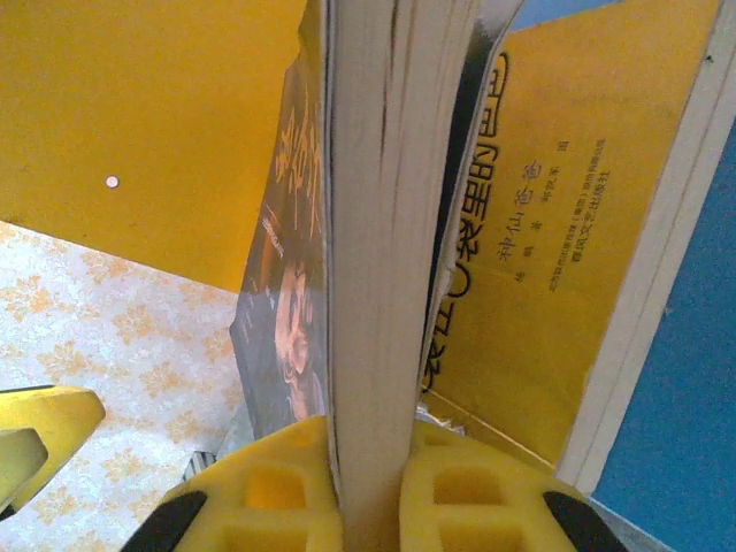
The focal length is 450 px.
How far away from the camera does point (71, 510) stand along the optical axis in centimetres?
62.9

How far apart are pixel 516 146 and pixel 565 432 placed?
92mm

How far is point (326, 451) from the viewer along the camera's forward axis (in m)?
0.07

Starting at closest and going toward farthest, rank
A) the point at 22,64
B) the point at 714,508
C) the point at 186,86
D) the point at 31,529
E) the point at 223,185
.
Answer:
1. the point at 714,508
2. the point at 22,64
3. the point at 186,86
4. the point at 223,185
5. the point at 31,529

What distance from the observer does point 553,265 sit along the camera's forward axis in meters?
0.13

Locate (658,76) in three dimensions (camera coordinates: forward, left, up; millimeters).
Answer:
(119, -77, 53)

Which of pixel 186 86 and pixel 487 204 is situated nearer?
pixel 487 204

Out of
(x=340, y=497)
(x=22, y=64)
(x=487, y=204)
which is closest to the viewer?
(x=340, y=497)

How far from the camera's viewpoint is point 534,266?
0.14 meters

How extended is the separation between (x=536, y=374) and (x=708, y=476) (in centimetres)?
4.6

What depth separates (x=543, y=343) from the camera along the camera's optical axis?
0.412 feet

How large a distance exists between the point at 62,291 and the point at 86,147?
0.42 m

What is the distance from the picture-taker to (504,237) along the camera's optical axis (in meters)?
0.15

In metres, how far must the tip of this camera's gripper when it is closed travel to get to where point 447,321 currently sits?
0.07

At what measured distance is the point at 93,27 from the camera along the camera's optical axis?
208mm

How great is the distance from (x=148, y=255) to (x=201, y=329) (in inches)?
17.51

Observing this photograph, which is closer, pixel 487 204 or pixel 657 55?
pixel 657 55

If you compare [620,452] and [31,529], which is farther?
[31,529]

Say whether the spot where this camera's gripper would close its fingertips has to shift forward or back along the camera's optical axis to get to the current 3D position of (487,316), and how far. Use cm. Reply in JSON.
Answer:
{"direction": "forward", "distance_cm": 5.0}

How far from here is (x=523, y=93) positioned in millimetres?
156

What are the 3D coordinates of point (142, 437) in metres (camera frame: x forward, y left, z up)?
(0.655, 0.339, -0.243)

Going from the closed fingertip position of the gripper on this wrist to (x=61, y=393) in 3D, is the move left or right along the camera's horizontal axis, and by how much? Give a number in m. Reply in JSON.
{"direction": "left", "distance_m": 0.149}

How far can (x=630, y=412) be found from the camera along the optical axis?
12.8 cm

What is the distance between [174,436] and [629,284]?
72.1 centimetres

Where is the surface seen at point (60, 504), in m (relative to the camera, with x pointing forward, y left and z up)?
(0.618, 0.434, -0.322)

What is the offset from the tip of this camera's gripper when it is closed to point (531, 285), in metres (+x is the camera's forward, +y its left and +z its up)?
(0.040, -0.047, 0.031)

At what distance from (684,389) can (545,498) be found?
8.4cm
